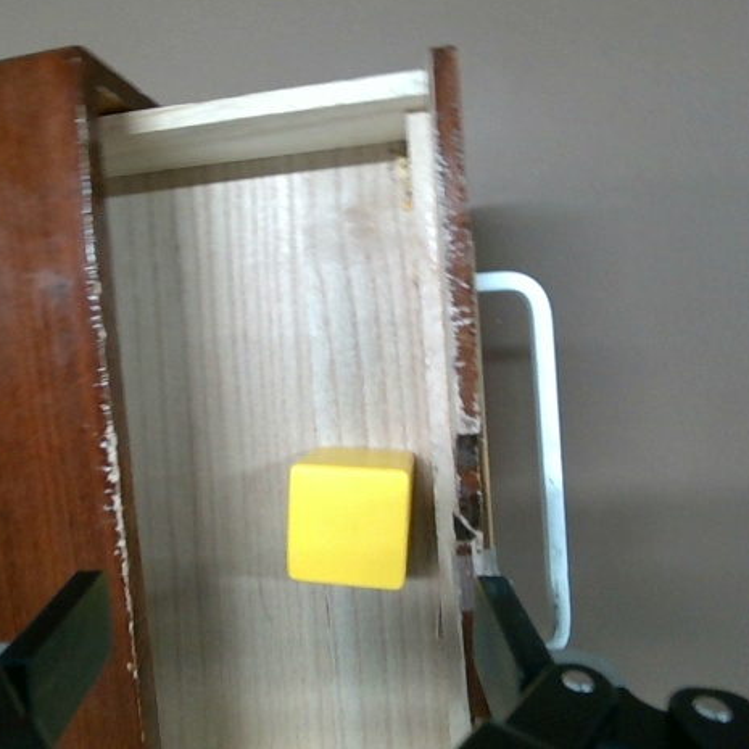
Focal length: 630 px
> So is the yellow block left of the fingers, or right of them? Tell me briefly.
The side of the gripper that the yellow block is on is the right.
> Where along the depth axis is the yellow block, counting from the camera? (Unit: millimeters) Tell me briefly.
Relative to the camera, the yellow block sits at a depth of 255 millimeters.
